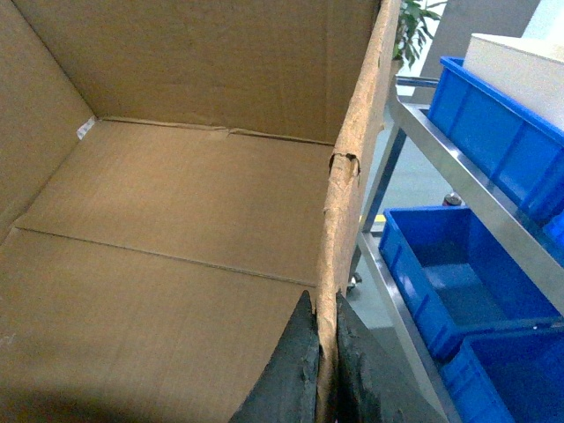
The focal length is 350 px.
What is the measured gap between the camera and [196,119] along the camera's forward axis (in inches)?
14.43

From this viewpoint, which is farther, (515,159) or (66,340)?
(515,159)

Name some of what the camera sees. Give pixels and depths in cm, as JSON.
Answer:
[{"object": "box", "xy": [177, 221], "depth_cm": 31.3}]

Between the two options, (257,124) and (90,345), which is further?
(257,124)

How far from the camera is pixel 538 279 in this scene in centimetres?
60.7

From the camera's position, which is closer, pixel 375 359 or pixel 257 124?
pixel 375 359

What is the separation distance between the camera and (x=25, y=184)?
1.061 feet

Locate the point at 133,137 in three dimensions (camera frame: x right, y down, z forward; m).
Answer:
(-0.162, -0.086, 0.374)

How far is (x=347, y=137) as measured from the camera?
9.8 cm

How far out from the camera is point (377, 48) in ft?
0.45

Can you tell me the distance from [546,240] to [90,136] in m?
0.72

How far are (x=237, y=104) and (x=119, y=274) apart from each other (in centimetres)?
18.4

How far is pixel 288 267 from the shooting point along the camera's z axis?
282 mm

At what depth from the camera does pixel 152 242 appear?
302 millimetres

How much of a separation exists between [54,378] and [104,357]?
3.5 centimetres

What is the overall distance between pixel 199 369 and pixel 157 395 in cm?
3.1

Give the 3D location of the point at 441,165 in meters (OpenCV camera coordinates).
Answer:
(0.371, -0.129, 0.849)

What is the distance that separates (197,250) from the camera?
29.5cm
